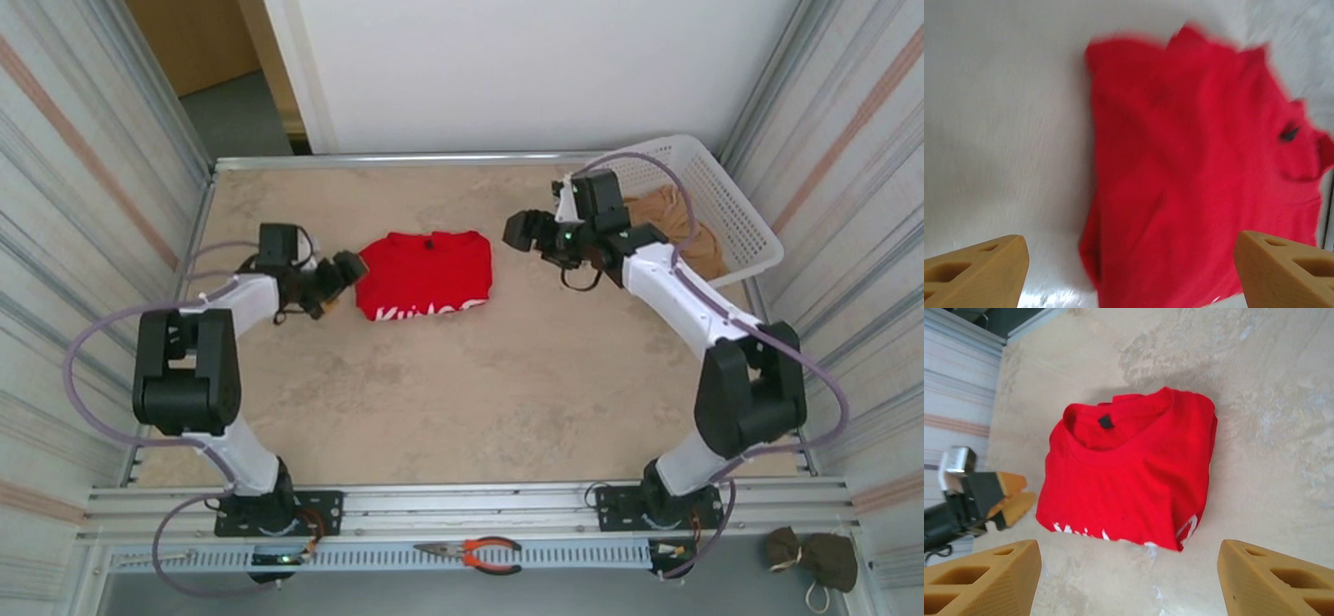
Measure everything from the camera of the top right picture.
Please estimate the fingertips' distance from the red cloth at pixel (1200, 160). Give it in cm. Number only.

5.6

